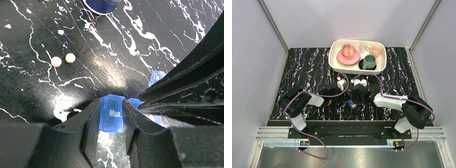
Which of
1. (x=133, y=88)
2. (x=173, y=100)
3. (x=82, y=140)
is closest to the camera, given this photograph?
(x=82, y=140)

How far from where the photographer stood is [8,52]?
12.8cm

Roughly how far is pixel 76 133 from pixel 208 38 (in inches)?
4.15

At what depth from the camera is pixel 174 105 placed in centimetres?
10.8

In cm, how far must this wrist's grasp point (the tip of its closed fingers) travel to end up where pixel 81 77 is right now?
4.5

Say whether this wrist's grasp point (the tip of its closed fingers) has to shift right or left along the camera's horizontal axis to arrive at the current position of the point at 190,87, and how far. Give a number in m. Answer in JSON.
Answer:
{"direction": "right", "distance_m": 0.058}

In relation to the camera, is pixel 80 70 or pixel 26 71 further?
pixel 80 70

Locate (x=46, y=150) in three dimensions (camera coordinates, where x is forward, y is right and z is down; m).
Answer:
(0.041, -0.020, 0.020)

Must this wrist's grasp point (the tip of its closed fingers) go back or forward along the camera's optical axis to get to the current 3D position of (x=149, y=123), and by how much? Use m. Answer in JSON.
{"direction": "back", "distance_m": 0.067}

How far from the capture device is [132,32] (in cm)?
20.5

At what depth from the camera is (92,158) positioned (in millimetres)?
113

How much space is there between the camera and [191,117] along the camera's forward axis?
0.12 meters

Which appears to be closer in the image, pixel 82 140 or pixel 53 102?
pixel 82 140

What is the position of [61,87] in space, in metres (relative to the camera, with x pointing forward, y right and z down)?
(0.146, -0.054, 0.003)

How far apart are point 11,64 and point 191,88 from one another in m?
0.16

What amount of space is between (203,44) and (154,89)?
56mm

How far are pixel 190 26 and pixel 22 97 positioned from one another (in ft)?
1.08

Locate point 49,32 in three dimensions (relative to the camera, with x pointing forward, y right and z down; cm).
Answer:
(14.8, -6.9, -5.8)

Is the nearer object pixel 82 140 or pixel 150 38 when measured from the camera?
pixel 82 140

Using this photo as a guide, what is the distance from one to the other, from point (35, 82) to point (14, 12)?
7.3cm

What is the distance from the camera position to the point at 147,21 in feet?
0.74

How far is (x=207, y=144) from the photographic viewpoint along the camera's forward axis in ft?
0.10

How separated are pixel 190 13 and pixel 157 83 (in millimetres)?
256

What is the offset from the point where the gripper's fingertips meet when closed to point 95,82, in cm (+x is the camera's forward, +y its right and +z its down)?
(1.6, -1.8, -2.3)

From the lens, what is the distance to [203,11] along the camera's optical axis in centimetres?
32.4

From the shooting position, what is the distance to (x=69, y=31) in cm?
15.9

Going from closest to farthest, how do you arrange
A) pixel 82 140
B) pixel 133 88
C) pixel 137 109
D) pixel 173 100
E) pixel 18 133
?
pixel 18 133 < pixel 82 140 < pixel 173 100 < pixel 137 109 < pixel 133 88
